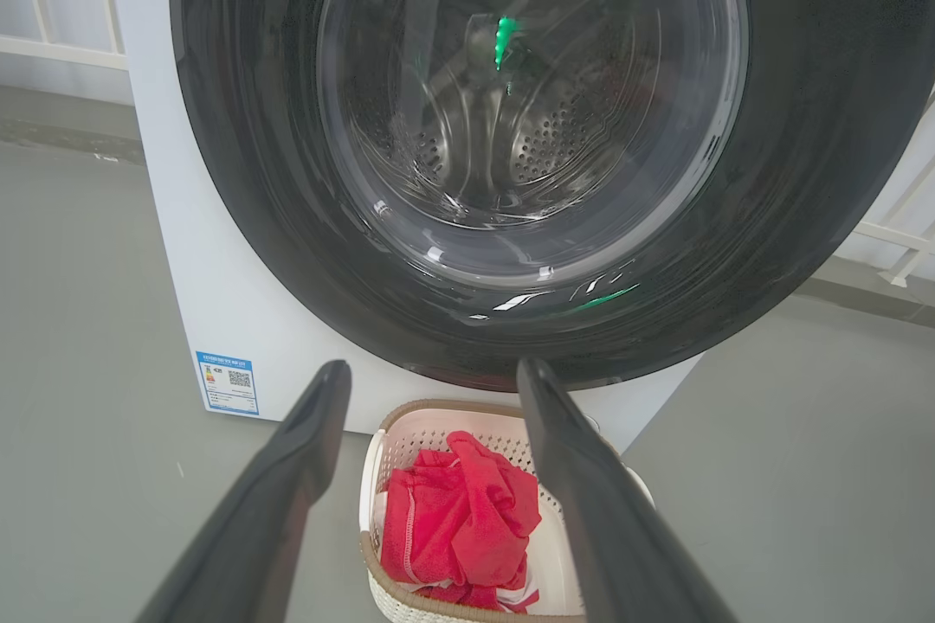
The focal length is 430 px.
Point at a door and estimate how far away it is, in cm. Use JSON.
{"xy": [789, 216], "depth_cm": 31.4}
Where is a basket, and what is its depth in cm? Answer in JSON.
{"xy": [406, 433], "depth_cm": 52.4}
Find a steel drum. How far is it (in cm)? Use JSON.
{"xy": [502, 131], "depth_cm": 41.8}
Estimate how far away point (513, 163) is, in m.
0.434
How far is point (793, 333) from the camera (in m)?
1.119
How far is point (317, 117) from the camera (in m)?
0.369
